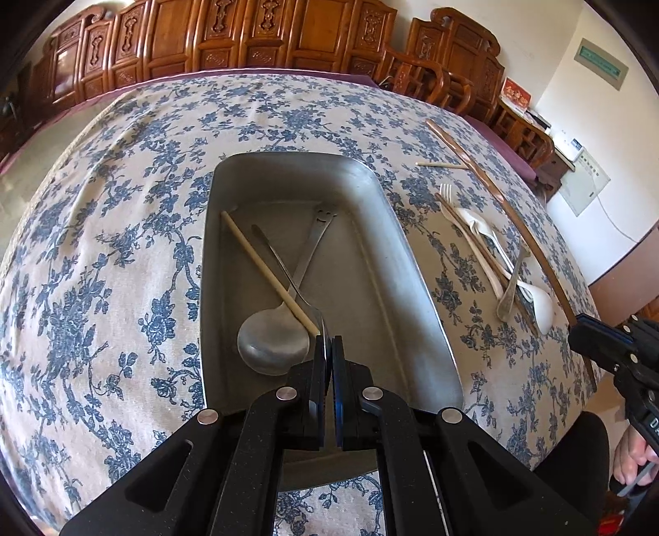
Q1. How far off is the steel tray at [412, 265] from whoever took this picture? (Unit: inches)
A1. Depth: 5.9 in.

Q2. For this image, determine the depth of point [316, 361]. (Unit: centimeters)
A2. Estimated at 10.1 cm.

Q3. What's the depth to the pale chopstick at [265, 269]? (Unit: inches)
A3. About 6.7 in from the camera.

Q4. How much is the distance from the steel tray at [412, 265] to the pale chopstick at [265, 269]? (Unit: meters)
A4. Just about 0.097 m.

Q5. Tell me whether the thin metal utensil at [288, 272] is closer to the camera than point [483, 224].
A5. Yes.

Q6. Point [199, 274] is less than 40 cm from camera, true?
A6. Yes.

